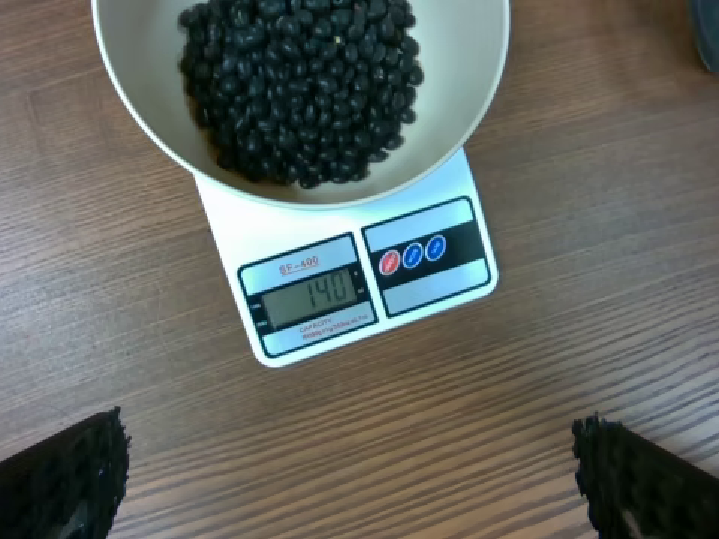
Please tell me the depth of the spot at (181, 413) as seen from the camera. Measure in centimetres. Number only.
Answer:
28.8
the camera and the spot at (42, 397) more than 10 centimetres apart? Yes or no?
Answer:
yes
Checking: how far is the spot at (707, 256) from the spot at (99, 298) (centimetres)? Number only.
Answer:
39.5
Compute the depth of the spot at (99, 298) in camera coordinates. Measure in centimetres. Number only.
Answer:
28.2
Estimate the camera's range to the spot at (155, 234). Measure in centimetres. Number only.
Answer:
28.6
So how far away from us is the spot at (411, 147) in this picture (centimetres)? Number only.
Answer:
25.1
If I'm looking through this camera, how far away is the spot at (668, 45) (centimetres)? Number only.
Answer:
32.8
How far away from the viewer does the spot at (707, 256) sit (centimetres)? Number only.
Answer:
33.1
